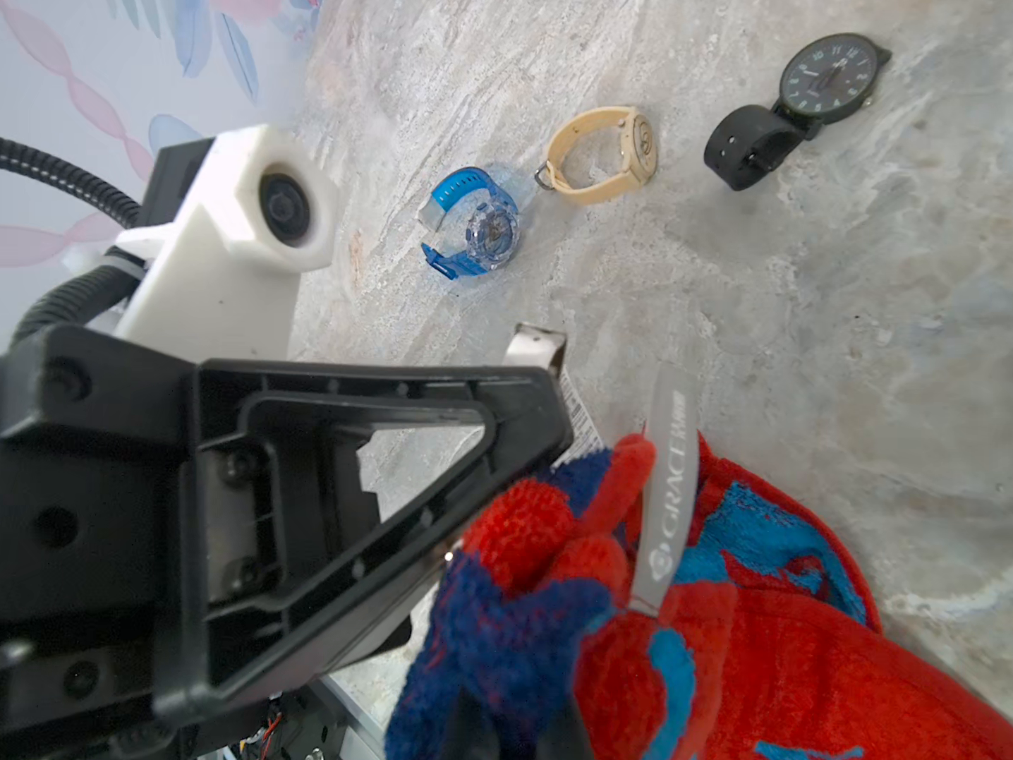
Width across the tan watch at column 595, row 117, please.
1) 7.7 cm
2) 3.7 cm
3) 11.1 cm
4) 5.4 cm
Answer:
1)
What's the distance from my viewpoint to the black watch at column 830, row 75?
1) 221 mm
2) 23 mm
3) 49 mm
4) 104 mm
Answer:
1)
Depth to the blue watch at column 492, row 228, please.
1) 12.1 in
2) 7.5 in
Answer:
1)
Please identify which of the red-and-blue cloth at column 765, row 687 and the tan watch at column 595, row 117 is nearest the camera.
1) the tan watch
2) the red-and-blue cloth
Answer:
2)
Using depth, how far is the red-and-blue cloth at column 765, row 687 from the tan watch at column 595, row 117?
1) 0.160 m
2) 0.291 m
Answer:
2)
